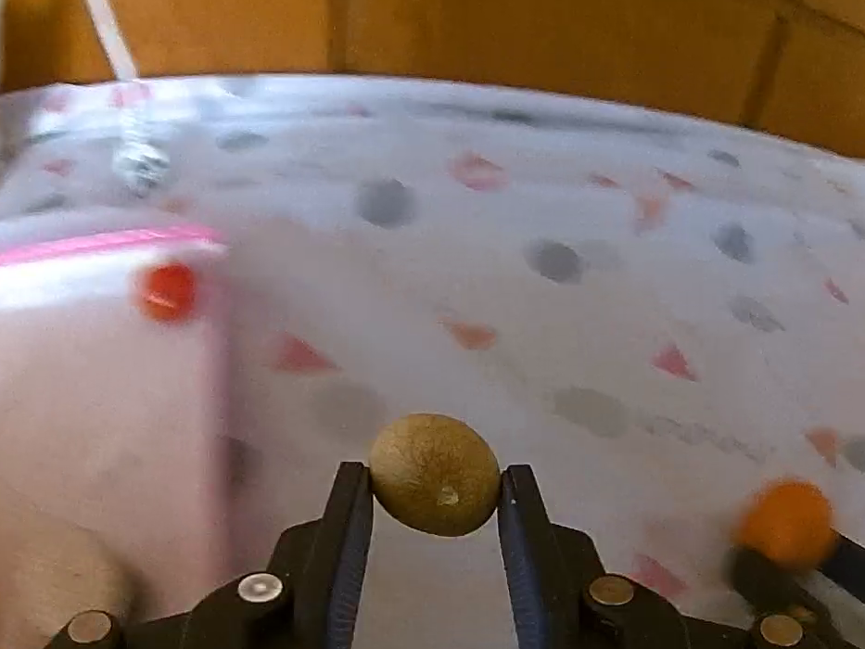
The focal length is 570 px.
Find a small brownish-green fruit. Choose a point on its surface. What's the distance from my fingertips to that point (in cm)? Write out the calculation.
Where the fingertips would meet: at (429, 477), depth ~ 13.1 cm
Small brownish-green fruit: at (434, 471), depth ~ 11.1 cm
Ahead = object depth - fingertip depth = 11.1 - 13.1 = -2.0 cm
Right of the fingertips ~ 0.1 cm
Down from the fingertips ~ -0.6 cm
Distance = sqrt(ahead**2 + right**2 + down**2) = sqrt((-2.0)**2 + 0.1**2 + (-0.6)**2) = 2.1 cm
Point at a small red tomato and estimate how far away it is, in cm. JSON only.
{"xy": [166, 291], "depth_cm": 22.1}
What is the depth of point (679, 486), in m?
0.210
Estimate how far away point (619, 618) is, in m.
0.070
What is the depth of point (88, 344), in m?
0.220
